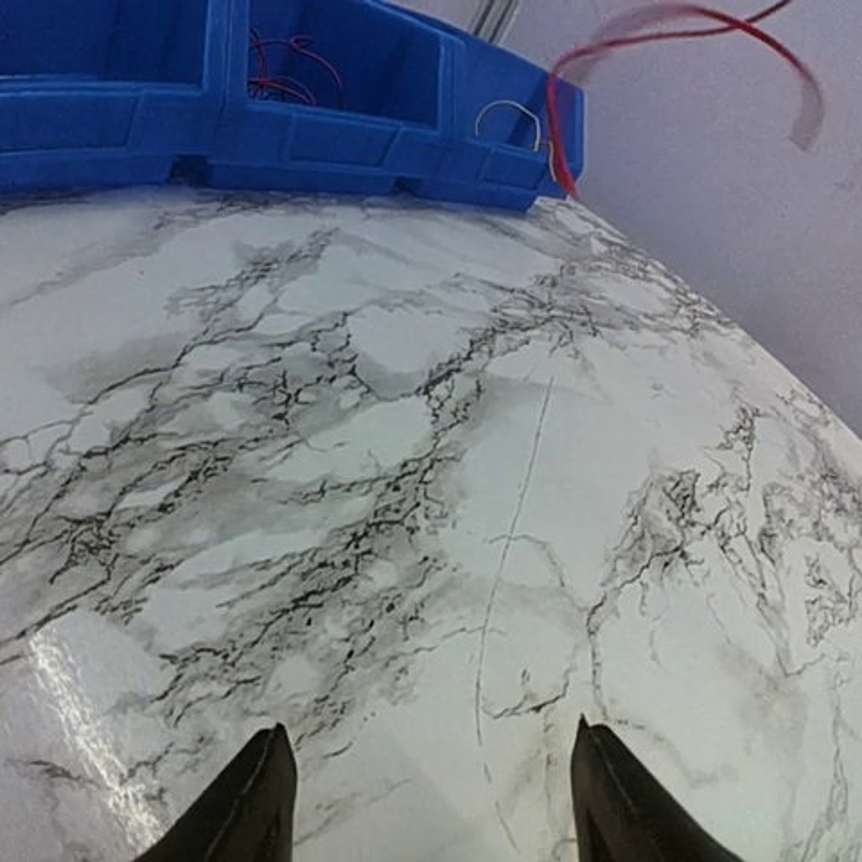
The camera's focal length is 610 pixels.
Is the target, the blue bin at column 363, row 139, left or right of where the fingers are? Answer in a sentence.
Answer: I'd say left.
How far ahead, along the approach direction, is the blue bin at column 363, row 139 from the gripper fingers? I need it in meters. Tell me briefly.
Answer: About 0.290 m along the axis.
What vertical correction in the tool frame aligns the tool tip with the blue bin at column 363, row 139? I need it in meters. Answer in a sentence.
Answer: It's 0.113 m up.
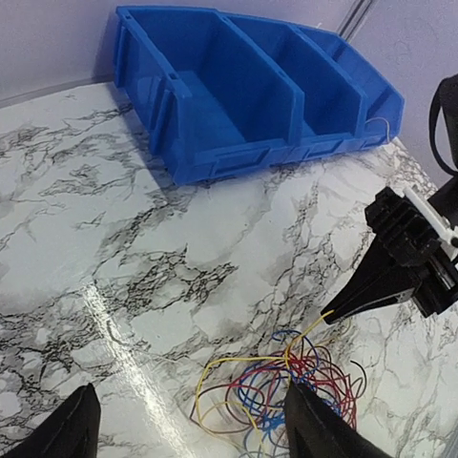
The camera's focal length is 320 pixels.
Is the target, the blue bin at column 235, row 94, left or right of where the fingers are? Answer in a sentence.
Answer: I'd say right.
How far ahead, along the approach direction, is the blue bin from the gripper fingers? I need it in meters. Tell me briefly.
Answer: About 0.391 m along the axis.
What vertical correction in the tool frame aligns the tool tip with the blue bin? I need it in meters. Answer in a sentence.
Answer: It's 0.091 m up.
